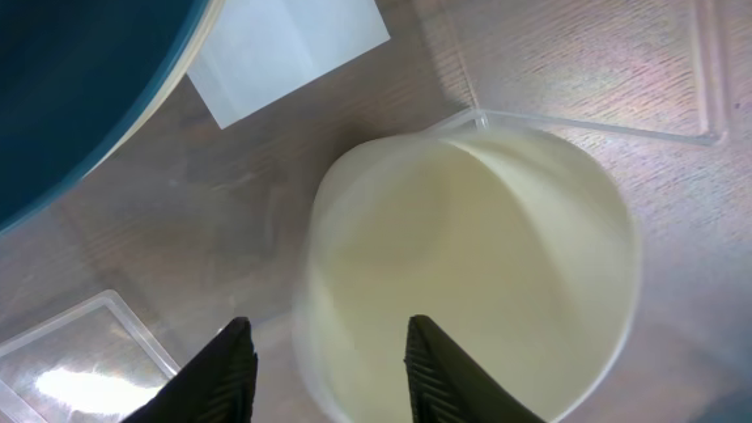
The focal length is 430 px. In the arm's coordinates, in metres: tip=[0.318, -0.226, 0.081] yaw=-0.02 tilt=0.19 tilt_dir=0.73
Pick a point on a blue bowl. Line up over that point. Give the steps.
Blue bowl: at (3, 110)
Going straight down, the gripper lands at: (303, 199)
Offset right in the picture ≈ -0.077 m
Offset up in the picture ≈ 0.047 m
Picture right, in the arm's axes = (cos(yaw), sin(yaw)) = (cos(-0.02), sin(-0.02)) = (1.000, -0.020)
Picture up, in the arm's axes = (-sin(yaw), cos(yaw)) = (0.020, 1.000)
Move = offset right × picture right + offset up × picture up = -0.077 × (1.000, -0.020) + 0.047 × (0.020, 1.000) = (-0.076, 0.049) m
Goal = tip + move = (0.318, -0.226) + (-0.076, 0.049) = (0.242, -0.177) m
Length of the move = √((-0.076)² + 0.049²) = 0.090 m
Already lined up (within 0.02 m)? 0.090 ≥ 0.02, so no
